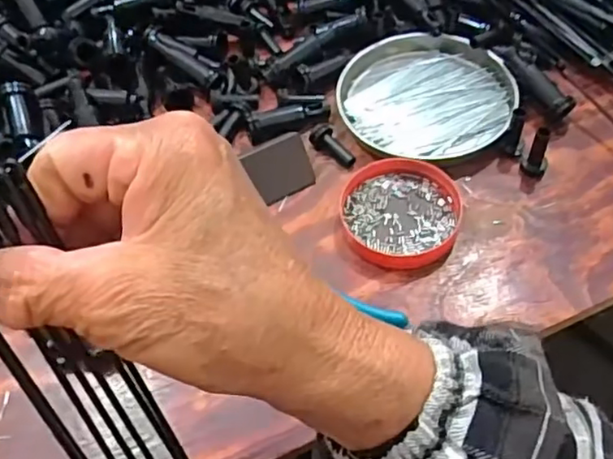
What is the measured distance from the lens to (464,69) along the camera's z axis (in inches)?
20.03

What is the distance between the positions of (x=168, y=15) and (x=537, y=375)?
1.455 feet

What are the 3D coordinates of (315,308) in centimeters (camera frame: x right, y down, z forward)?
(0.3, 2.3, 18.1)

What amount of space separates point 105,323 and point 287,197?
11.40 inches

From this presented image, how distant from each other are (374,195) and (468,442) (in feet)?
0.876

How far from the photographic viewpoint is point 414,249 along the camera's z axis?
40.8 cm

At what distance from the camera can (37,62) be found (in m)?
0.516

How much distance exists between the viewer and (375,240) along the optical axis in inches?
16.35

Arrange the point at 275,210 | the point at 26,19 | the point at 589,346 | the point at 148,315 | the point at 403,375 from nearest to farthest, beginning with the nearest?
the point at 148,315, the point at 403,375, the point at 275,210, the point at 26,19, the point at 589,346

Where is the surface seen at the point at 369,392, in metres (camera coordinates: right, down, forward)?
(0.019, 0.049, 0.186)

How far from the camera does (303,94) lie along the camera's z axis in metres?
0.500

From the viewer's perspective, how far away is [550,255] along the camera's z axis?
0.405 metres

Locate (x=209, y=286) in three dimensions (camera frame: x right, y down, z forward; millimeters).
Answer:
(-27, 16, 170)

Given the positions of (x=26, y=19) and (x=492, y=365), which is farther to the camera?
(x=26, y=19)

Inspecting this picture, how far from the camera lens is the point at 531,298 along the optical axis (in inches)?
15.26

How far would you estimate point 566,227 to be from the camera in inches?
16.44

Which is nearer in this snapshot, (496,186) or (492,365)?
(492,365)

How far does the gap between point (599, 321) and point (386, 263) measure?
938 millimetres

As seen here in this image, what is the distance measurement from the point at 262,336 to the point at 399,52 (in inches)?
16.27

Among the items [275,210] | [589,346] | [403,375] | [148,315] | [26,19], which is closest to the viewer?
[148,315]

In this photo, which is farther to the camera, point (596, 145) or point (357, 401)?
point (596, 145)

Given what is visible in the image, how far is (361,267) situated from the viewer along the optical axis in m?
0.410
